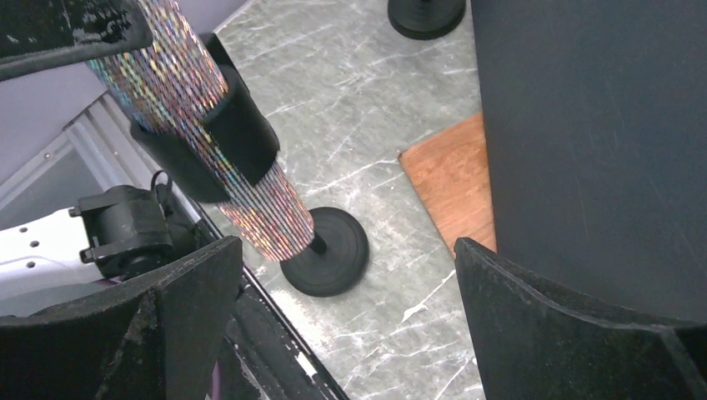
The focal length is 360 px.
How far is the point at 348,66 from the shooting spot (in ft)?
1.686

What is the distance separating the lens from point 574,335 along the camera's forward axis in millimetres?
64

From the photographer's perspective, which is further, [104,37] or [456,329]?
[456,329]

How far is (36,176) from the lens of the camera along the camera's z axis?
0.548 metres

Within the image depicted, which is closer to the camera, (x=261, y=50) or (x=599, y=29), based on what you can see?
(x=599, y=29)

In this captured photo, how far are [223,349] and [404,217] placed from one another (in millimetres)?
274

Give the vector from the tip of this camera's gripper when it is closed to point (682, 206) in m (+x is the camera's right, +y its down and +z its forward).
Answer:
(0.200, -0.014, 0.067)

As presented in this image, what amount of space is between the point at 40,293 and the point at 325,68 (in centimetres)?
50.8

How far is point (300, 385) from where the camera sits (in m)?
0.418

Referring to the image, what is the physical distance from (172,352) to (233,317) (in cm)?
38.5

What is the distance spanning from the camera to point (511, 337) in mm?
91

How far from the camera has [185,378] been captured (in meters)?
0.102

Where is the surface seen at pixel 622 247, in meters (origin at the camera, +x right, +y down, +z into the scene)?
(0.185, 0.035, 0.252)

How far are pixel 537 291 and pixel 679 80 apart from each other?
0.226 m

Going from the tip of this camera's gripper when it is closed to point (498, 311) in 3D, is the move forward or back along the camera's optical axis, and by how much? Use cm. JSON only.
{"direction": "back", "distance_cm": 4.9}

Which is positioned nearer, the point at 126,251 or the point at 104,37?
the point at 104,37

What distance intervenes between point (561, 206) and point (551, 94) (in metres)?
0.103

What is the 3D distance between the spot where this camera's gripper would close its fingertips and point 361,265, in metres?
0.286

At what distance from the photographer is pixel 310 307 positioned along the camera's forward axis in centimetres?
44.0

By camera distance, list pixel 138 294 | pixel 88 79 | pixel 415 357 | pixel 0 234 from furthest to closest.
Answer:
pixel 88 79 > pixel 415 357 > pixel 0 234 > pixel 138 294

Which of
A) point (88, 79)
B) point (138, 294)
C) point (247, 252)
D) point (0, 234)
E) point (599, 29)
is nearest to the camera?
point (138, 294)

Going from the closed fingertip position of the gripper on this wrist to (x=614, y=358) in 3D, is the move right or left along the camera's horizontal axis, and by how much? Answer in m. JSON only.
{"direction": "right", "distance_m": 0.044}

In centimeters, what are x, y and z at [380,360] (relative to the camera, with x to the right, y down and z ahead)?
(2.4, 18.5, 41.2)

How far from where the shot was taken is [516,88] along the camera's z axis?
1.232ft

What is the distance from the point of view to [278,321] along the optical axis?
0.441m

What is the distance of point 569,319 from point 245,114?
0.132m

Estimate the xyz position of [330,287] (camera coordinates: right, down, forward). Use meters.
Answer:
(-0.035, 0.106, 0.428)
